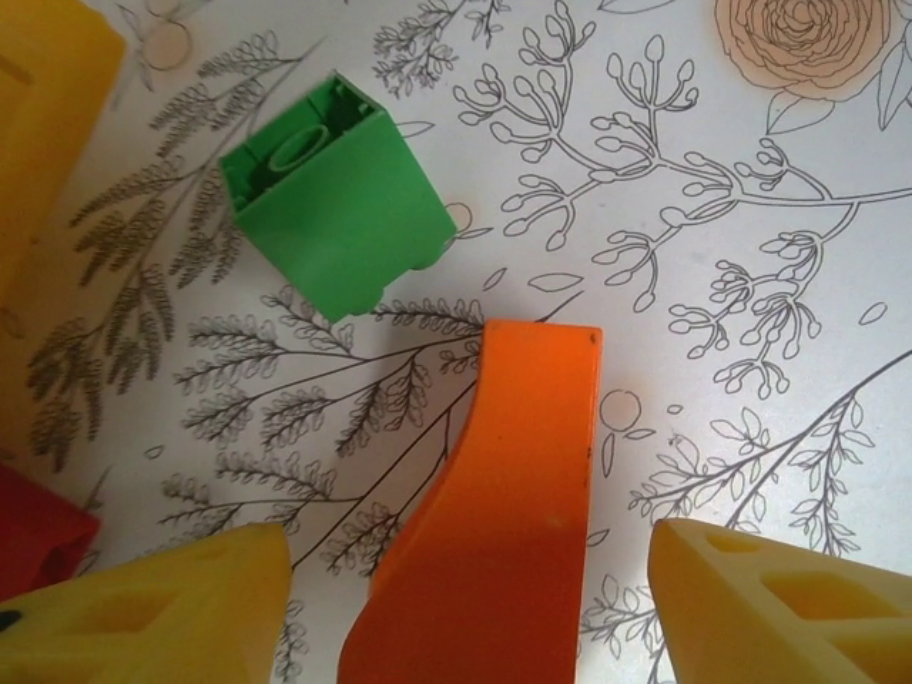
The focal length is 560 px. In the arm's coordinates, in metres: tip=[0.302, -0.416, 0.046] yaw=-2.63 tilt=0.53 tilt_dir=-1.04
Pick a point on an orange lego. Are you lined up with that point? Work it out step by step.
Orange lego: pixel (476, 590)
Where the gripper would land: (471, 546)
Error right in the image ≈ 0.002 m
Error up in the image ≈ -0.005 m
Image right, in the arm's axes = (cos(yaw), sin(yaw)) = (cos(-2.63), sin(-2.63)) = (-0.872, -0.490)
Image up, in the arm's axes = (-sin(yaw), cos(yaw)) = (0.490, -0.872)
Move = error right × image right + error up × image up = 0.002 × (-0.872, -0.490) + (-0.005) × (0.490, -0.872) = (-0.004, 0.003) m
Target = tip + move = (0.302, -0.416) + (-0.004, 0.003) = (0.298, -0.413) m
Length of the move = √((-0.004)² + 0.003²) = 0.005 m
Lined up (within 0.02 m)? 0.005 < 0.02, so yes
